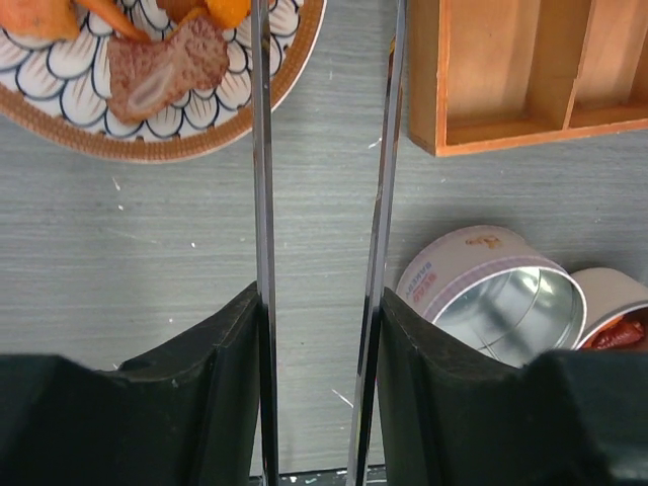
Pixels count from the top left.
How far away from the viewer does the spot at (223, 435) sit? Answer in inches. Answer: 3.1in
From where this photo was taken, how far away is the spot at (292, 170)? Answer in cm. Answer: 28.4cm
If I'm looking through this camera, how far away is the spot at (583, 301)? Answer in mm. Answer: 297mm
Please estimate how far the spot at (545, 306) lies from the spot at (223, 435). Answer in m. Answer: 0.350m
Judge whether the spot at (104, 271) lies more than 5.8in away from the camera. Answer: yep
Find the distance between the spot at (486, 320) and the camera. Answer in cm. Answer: 38.0cm
